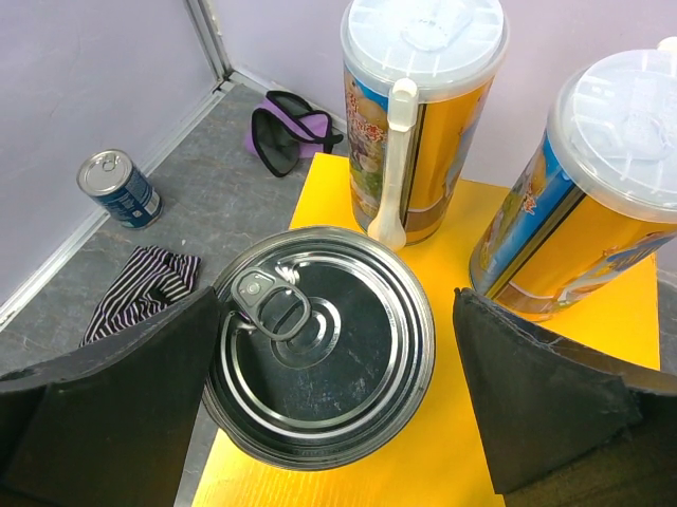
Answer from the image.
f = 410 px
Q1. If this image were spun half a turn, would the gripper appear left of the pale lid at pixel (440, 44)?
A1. No

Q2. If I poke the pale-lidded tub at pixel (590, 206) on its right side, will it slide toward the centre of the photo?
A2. Yes

